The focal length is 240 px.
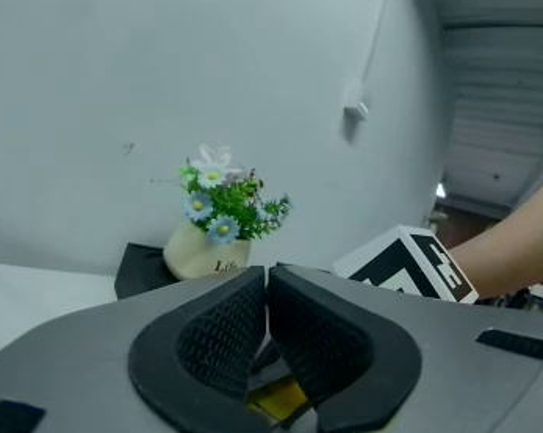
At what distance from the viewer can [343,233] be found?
0.866 metres

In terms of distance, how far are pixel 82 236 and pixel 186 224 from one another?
0.177 metres

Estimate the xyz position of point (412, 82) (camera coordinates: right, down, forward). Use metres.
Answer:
(0.704, -0.614, 0.933)

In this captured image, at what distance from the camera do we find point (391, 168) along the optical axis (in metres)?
1.011

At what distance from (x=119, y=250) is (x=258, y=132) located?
13.38 inches

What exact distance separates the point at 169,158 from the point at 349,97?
0.533 metres

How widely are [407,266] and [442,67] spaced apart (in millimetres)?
1953

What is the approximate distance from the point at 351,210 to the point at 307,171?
0.325m

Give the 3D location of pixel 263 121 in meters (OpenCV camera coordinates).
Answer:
(-0.015, -0.194, 0.455)

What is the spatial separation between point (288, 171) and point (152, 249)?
345mm

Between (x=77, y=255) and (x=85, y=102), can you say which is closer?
(x=85, y=102)

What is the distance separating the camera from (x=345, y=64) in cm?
56.2

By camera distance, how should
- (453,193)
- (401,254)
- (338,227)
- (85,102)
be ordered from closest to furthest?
(401,254) < (85,102) < (338,227) < (453,193)

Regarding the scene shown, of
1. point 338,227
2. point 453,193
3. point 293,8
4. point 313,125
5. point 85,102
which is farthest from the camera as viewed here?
point 453,193

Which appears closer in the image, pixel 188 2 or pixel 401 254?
pixel 401 254

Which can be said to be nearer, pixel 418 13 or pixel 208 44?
pixel 208 44

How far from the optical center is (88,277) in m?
0.328

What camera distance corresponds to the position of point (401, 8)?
0.694 meters

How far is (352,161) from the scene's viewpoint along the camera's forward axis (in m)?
0.747

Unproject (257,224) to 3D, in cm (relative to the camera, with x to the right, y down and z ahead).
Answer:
(-1.9, 1.1, 32.1)

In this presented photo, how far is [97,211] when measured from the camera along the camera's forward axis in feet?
1.035

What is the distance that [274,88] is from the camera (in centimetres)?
44.0

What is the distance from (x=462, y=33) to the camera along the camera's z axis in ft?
3.653
